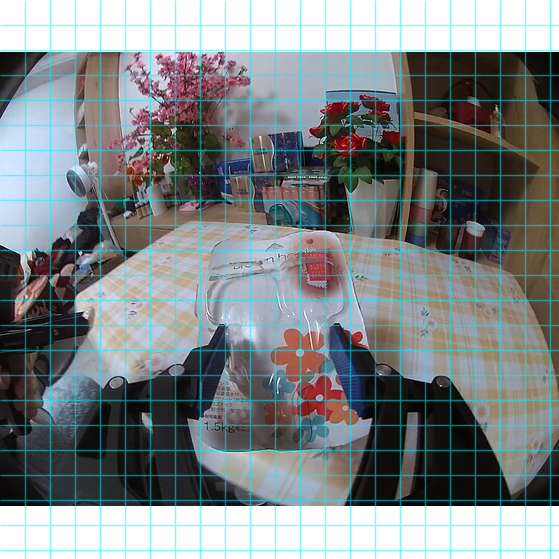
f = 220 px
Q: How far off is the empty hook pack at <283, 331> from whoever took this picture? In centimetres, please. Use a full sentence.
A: The depth of the empty hook pack at <283, 331> is 12.5 centimeters.
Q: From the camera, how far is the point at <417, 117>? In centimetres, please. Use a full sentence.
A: The picture puts the point at <417, 117> at a depth of 31.5 centimeters.
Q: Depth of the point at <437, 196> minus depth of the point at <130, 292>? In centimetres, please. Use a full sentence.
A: The front-to-back separation from the point at <130, 292> back to the point at <437, 196> is 11.0 centimeters.
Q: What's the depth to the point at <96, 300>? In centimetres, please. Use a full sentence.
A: The z-distance from the camera to the point at <96, 300> is 41.4 centimeters.
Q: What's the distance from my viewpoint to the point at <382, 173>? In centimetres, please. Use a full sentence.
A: The estimated depth of the point at <382, 173> from the camera is 46.6 centimeters.
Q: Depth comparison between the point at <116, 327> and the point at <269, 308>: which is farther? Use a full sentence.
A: Of the point at <116, 327> and the point at <269, 308>, the one with the larger depth is the point at <116, 327>.
